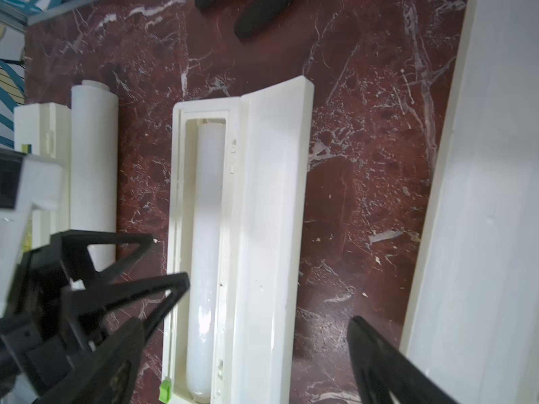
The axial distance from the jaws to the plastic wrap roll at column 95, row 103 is 31.8 cm.
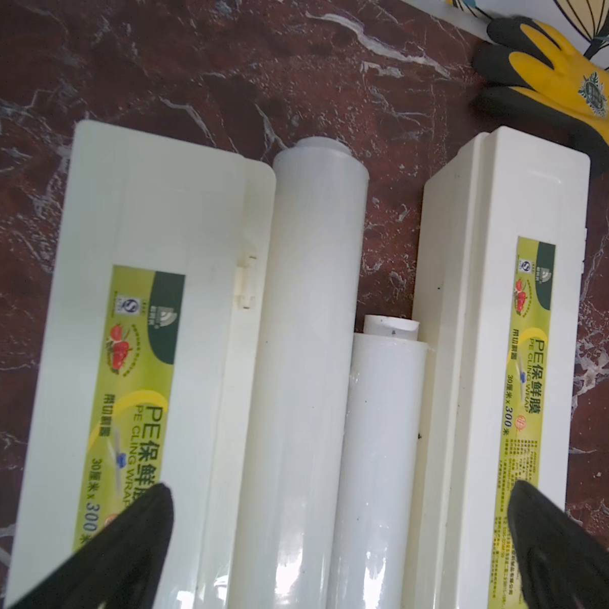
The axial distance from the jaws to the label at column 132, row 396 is 5.5 cm.
